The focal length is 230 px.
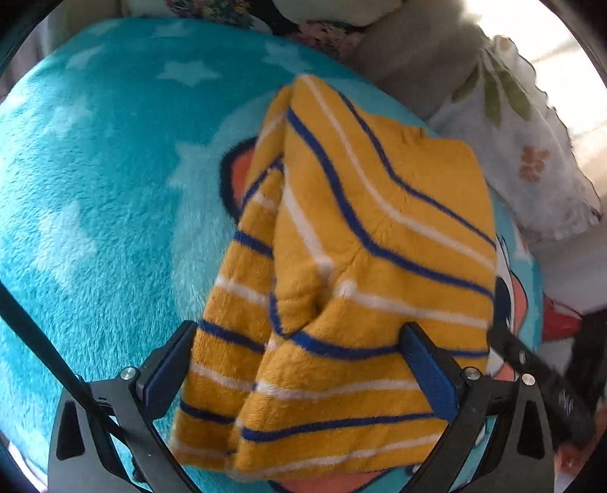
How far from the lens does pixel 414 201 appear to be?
4.29 inches

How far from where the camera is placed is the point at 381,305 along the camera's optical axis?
85mm

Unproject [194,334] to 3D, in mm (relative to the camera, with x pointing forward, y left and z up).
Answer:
(93, 48, -36)

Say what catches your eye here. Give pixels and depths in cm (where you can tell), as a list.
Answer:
- yellow striped garment (341,266): 8.2 cm
- turquoise cartoon blanket (94,227)

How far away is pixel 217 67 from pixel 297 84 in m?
0.10

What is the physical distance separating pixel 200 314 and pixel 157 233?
50mm

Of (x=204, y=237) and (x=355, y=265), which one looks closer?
(x=355, y=265)

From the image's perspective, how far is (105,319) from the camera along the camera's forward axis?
88 mm

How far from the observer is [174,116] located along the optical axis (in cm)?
12.8

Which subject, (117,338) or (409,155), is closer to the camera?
(117,338)

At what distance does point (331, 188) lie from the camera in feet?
0.31

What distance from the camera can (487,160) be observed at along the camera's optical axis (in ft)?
0.86

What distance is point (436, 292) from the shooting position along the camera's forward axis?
0.336 feet

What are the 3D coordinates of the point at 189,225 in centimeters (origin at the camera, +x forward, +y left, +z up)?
(11.9, 6.2, 1.6)

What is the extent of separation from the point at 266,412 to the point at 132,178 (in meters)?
0.14

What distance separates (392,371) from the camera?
0.315ft

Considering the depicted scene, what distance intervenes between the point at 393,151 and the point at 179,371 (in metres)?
0.16

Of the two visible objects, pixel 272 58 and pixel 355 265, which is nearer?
pixel 355 265
